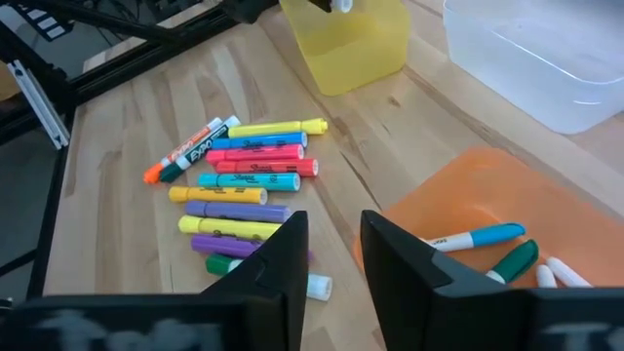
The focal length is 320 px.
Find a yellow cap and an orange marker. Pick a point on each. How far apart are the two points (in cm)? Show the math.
Yellow cap: at (315, 126), depth: about 36.3 cm
Orange marker: at (152, 174), depth: about 39.5 cm
Gap across the image: about 20.9 cm
Depth gap = 39.5 - 36.3 = 3.2 cm
Distance = sqrt(gap across the image^2 + depth gap^2) = sqrt(20.9^2 + 3.2^2) = 21.1 cm
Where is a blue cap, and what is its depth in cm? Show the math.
Location: (488, 235)
Opposite edges: (472, 239), (524, 227)
Size in the image = sqrt((524 - 472)^2 + (239 - 227)^2) = 53 px
Physical size: about 3.8 cm
Depth = focal length * physical size / size in the image = 320 * 3.8 / 53 = 22.9 cm
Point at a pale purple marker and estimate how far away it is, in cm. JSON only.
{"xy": [274, 214], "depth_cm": 30.8}
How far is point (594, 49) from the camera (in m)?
0.33
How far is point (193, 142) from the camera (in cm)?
40.3
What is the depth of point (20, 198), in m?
2.08
